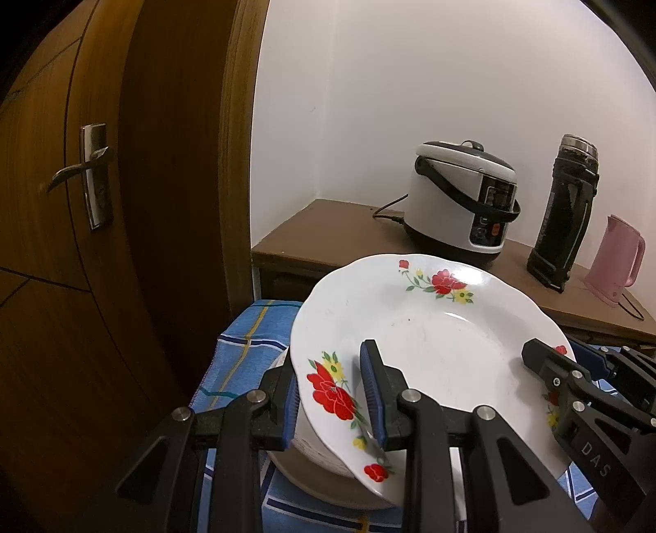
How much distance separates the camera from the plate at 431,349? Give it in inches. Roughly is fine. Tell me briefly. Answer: The z-distance from the camera to the plate at 431,349 is 6in.
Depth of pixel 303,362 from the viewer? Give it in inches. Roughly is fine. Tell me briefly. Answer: Seen from the camera, pixel 303,362 lies at a depth of 4in.
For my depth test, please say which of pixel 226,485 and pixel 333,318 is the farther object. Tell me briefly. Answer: In this photo, of pixel 226,485 and pixel 333,318, the more distant one is pixel 333,318.
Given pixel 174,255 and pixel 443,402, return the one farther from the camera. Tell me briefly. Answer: Measured from the camera, the farther of pixel 174,255 and pixel 443,402 is pixel 174,255.
